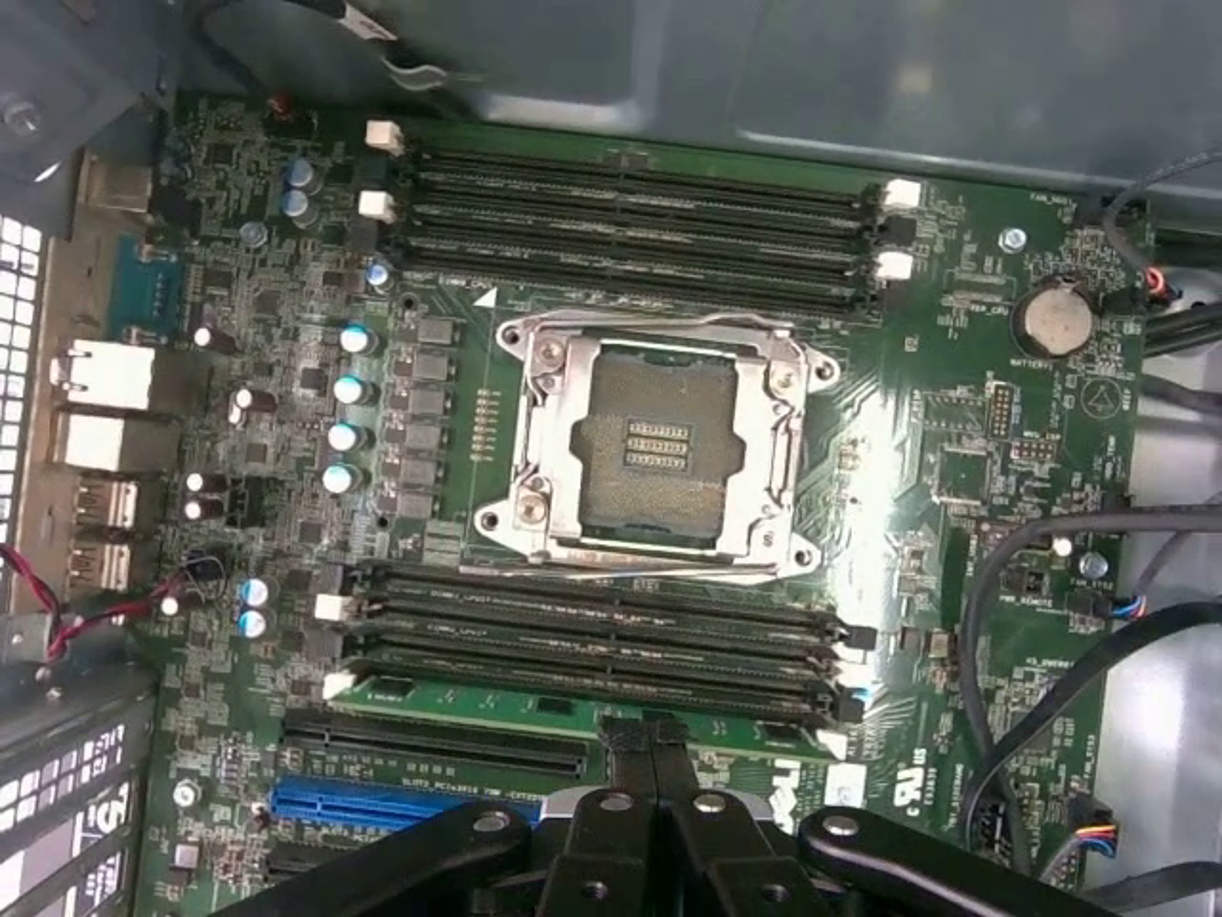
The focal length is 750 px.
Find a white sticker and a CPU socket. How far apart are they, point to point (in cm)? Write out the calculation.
White sticker: at (846, 778), depth: about 22.9 cm
CPU socket: at (659, 425), depth: about 22.8 cm
Offset in the image plane: about 12.2 cm
Depth offset = 22.9 - 22.8 = 0.1 cm
Total distance = sqrt(offset in the image plane^2 + depth offset^2) = sqrt(12.2^2 + 0.1^2) = 12.2 cm
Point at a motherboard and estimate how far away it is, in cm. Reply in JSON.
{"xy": [579, 430], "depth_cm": 22.7}
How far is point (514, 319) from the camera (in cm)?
23.0
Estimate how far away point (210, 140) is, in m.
0.234
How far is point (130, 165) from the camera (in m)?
0.214
